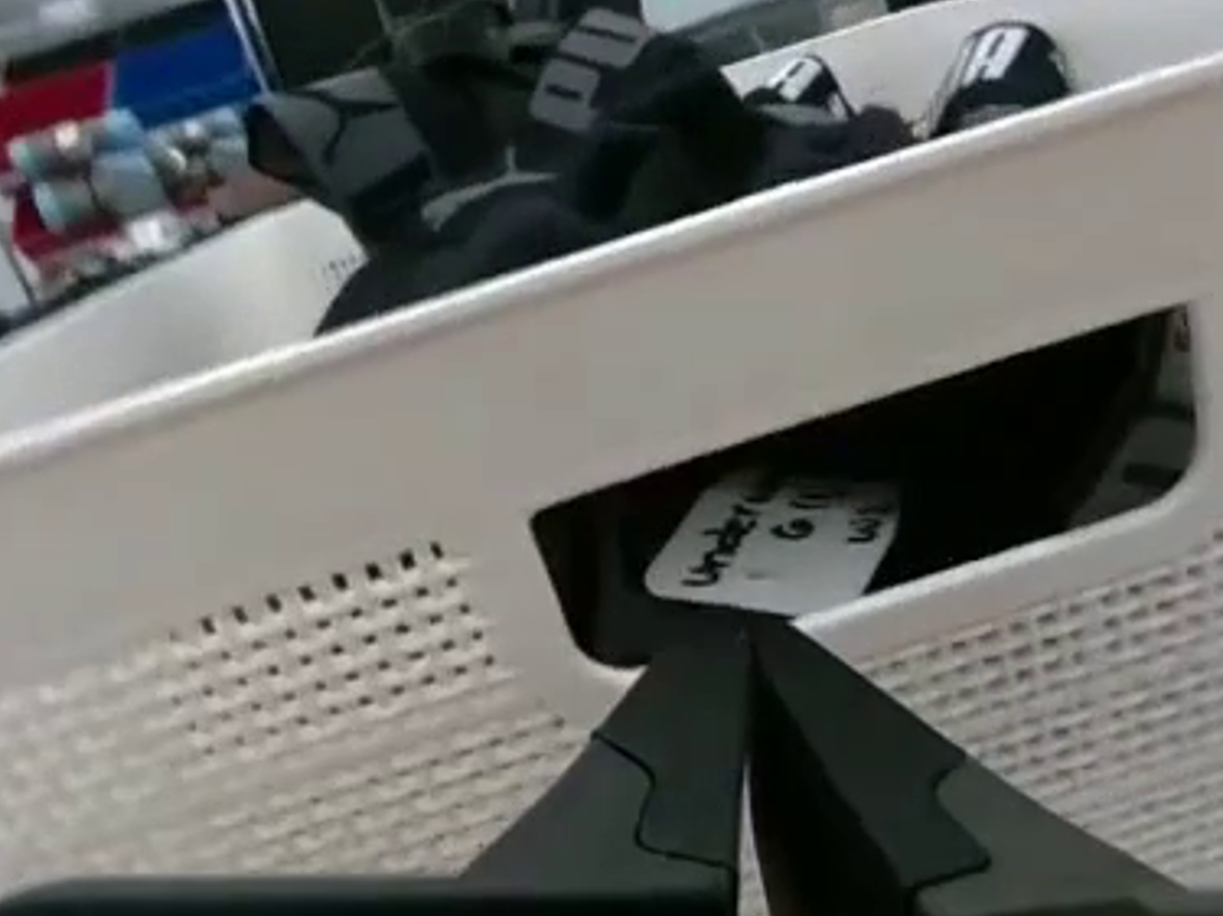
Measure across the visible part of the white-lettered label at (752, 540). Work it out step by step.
True size ≈ 3.5 cm
Endpoints: (677, 532), (882, 554)
Apparent size = √((882 - 677)² + (554 - 532)²) = 206 px
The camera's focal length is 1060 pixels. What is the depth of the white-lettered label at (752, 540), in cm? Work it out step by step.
Distance = focal length · true size / apparent size = 1060 · 3.5 / 206 = 18.0 cm
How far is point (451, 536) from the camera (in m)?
0.12
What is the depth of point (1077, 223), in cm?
11.6
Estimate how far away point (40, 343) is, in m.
0.24
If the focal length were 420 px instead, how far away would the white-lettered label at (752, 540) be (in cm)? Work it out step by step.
Distance = focal length · true size / apparent size = 420 · 3.5 / 206 = 7.1 cm
